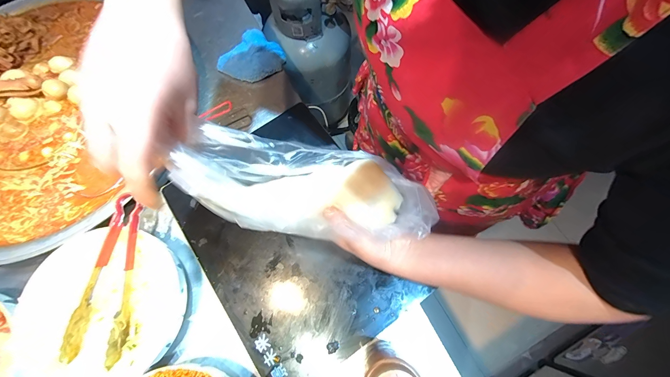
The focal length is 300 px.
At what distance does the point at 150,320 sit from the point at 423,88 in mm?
480

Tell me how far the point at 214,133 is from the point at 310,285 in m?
0.28

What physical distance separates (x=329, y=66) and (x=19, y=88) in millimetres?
781

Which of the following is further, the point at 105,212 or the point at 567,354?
the point at 567,354

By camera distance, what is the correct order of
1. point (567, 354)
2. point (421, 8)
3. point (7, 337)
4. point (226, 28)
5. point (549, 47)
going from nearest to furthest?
point (549, 47), point (421, 8), point (7, 337), point (226, 28), point (567, 354)

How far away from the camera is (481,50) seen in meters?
0.19

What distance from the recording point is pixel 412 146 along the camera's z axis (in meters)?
0.37

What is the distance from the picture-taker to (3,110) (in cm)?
56.5

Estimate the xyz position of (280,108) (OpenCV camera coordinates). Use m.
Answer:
(-0.107, -0.157, 0.587)

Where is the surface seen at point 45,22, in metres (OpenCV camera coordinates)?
(-0.619, -0.356, 0.641)

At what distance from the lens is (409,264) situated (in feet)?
1.12

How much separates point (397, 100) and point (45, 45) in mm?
773

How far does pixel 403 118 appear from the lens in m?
0.29

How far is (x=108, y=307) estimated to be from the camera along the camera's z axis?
452 mm

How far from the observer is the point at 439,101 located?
0.24 meters

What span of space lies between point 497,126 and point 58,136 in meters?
0.71

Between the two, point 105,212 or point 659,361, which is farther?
point 659,361

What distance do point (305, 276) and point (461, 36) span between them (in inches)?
14.94

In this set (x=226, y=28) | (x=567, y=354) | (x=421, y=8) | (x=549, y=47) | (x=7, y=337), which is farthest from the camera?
(x=567, y=354)

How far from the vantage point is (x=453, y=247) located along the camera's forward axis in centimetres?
33.7

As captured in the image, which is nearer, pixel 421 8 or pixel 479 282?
pixel 421 8

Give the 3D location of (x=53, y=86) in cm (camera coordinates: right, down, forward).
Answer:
(-52.4, -19.0, 55.7)

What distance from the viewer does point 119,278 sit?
1.513 feet
